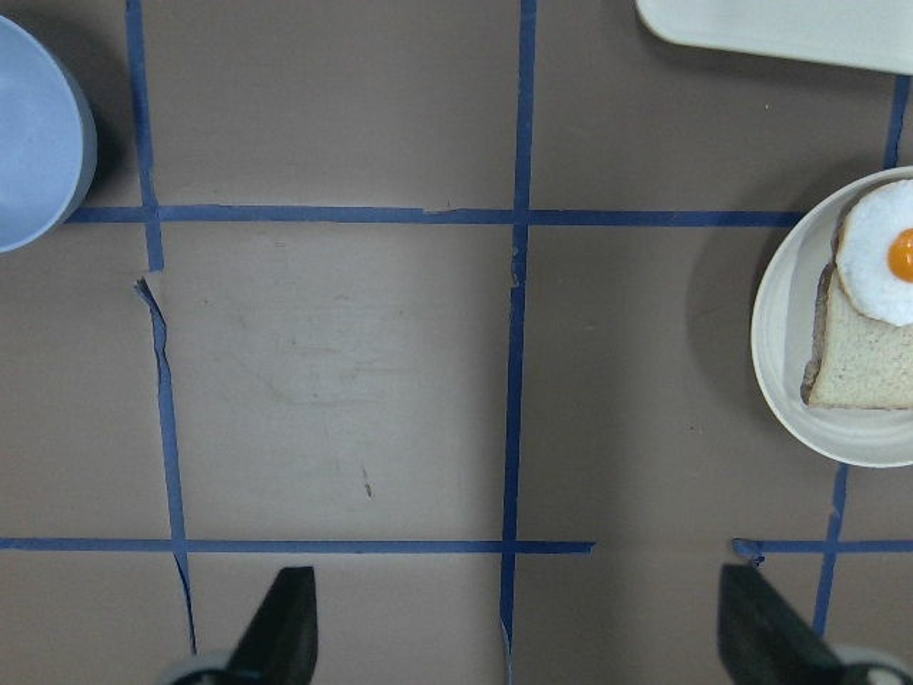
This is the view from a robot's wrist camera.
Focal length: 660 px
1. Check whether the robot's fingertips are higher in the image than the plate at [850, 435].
No.
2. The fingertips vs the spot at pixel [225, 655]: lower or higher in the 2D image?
The fingertips are higher in the 2D image.
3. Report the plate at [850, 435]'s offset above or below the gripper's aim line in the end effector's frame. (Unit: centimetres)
Move the gripper 3.9 centimetres down.
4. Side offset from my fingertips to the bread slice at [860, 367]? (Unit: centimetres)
My estimate is 25.3 centimetres right.
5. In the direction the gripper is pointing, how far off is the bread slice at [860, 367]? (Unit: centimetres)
28.5 centimetres ahead.
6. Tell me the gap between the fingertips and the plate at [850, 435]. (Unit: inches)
15.6 inches away.
